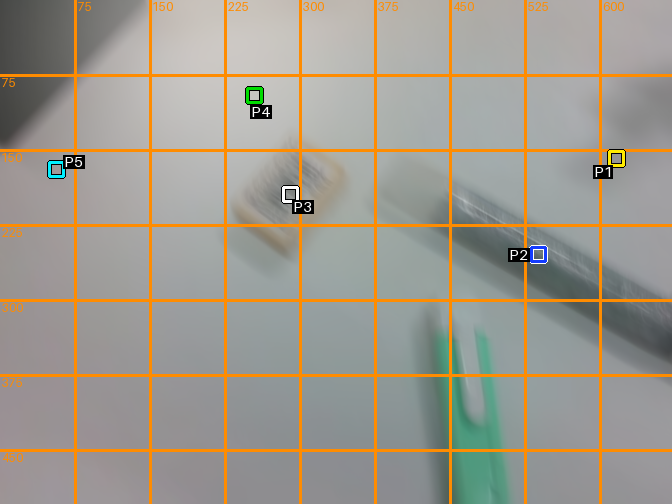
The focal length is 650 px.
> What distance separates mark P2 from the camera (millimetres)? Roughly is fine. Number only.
204
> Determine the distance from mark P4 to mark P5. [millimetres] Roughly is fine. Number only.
70
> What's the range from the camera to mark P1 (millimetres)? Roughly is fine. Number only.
227
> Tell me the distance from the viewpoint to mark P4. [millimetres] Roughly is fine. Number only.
226
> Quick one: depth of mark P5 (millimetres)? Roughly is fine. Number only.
214
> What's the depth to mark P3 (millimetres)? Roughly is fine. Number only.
203
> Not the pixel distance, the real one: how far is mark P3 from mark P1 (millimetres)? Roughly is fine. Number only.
114
